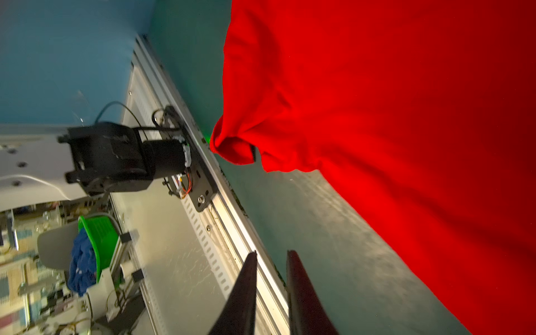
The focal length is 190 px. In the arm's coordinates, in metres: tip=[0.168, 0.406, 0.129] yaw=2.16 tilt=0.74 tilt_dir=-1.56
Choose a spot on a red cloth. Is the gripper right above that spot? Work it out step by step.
Red cloth: at (377, 116)
Where the gripper would land: (340, 201)
Error right in the picture ≈ 0.031 m
Error up in the picture ≈ 0.077 m
Picture right, in the arm's axes = (cos(yaw), sin(yaw)) = (cos(2.16), sin(2.16)) = (-0.556, 0.831)
Picture up, in the arm's axes = (-sin(yaw), cos(yaw)) = (-0.831, -0.556)
Move = error right × picture right + error up × picture up = 0.031 × (-0.556, 0.831) + 0.077 × (-0.831, -0.556) = (-0.081, -0.017) m
Goal = tip + move = (0.168, 0.406) + (-0.081, -0.017) = (0.087, 0.389) m
Distance to move = √((-0.081)² + (-0.017)²) = 0.083 m
Lined up (within 0.02 m)? 0.083 ≥ 0.02, so no
